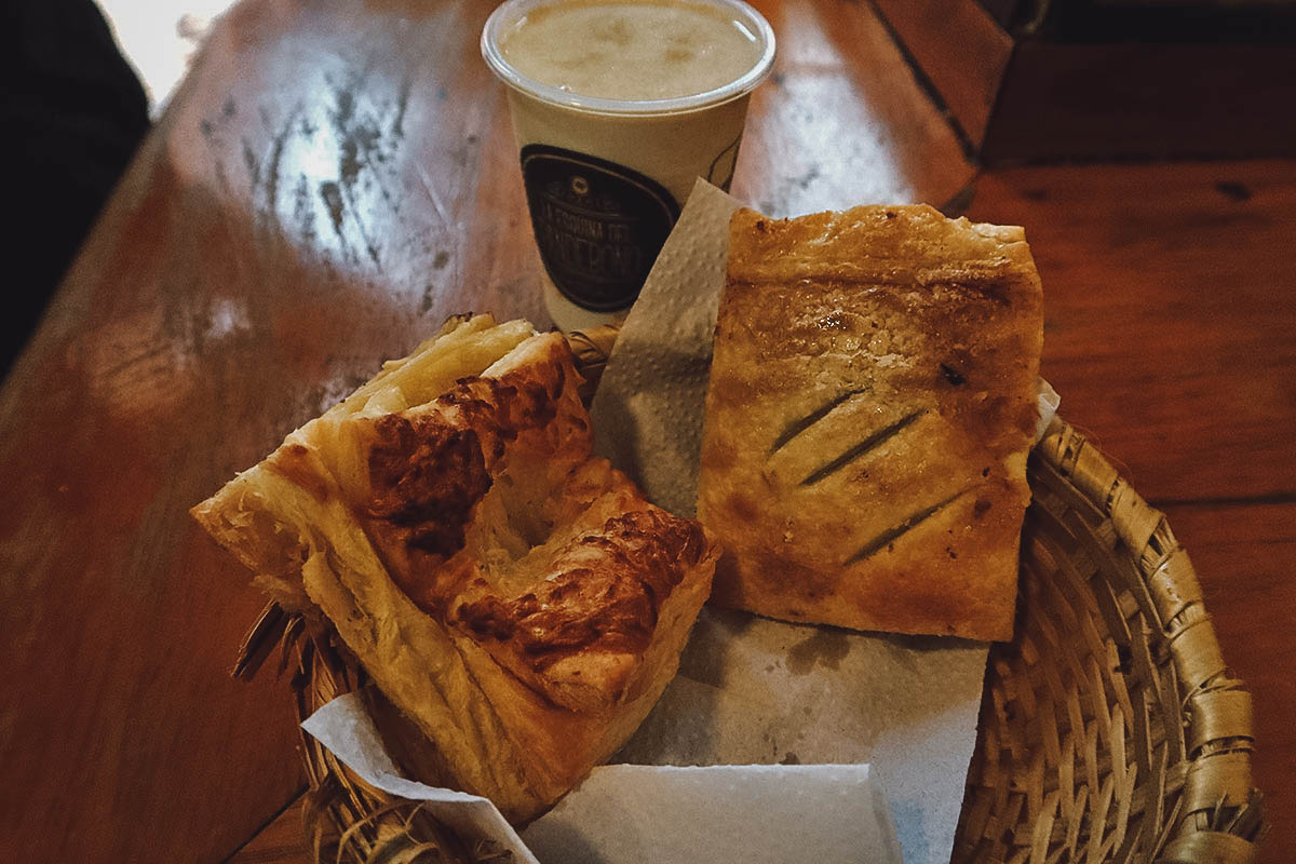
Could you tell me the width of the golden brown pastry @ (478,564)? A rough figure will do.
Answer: 4 inches.
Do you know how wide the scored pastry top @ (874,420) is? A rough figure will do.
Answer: 3 inches.
